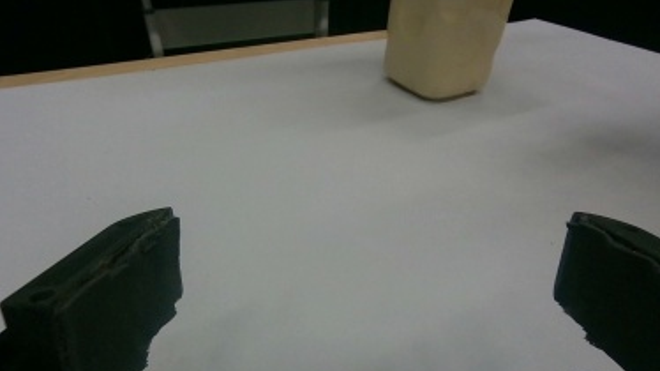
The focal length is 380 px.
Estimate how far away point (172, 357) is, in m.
0.15
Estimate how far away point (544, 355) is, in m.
0.16
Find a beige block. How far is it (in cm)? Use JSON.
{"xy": [445, 29], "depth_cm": 30.6}
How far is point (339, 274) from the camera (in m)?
0.19
